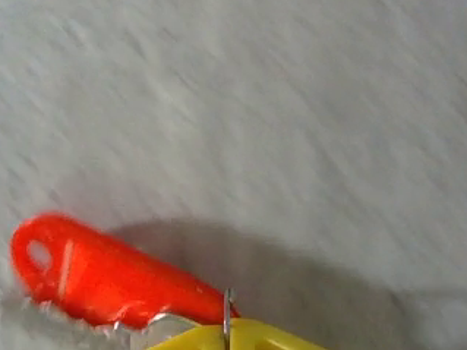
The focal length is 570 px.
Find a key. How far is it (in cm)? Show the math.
Position in the image: (101, 276)
Edges: (96, 326), (132, 246)
Size in pixels = √((132 - 96)² + (326 - 246)²) = 88 px
Actual size ≈ 1.8 cm
Distance = focal length × actual size / size in pixels = 570 × 1.8 / 88 = 11.7 cm
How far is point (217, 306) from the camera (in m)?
0.105
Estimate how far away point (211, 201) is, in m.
0.110
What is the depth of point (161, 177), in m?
0.111
